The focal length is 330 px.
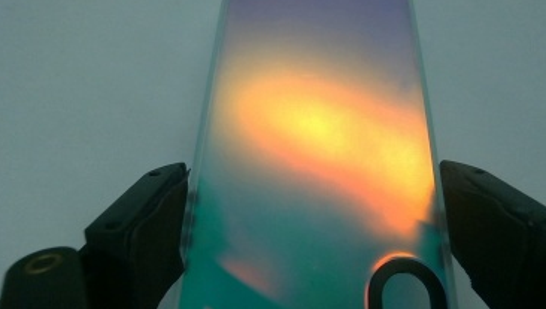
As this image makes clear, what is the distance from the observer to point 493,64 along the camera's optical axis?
5.87 inches

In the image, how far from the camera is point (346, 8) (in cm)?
12.2

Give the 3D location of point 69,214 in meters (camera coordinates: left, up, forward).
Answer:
(0.071, -0.021, 0.115)

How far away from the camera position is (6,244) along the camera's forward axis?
110 mm

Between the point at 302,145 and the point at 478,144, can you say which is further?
the point at 478,144

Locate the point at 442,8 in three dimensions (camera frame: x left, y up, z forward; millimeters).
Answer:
(-86, 74, 162)

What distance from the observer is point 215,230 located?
8.3 centimetres

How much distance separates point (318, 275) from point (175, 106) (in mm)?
90

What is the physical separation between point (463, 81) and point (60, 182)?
0.171 metres

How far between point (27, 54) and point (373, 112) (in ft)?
0.470

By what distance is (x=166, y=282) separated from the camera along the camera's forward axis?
74 mm

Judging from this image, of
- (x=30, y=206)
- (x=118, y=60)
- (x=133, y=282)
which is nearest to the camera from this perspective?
(x=133, y=282)

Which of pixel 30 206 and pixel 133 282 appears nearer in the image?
pixel 133 282

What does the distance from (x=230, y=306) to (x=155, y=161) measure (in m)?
0.067

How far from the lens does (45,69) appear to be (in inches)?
5.39

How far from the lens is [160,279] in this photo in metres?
0.072

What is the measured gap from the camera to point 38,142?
124 millimetres

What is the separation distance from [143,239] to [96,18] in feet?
0.415

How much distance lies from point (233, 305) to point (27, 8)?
16.0cm

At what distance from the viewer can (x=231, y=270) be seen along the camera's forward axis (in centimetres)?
7.9

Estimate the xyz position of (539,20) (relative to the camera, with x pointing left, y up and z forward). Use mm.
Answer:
(-136, 69, 161)

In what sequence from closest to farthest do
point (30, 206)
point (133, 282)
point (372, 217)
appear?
point (133, 282) < point (372, 217) < point (30, 206)
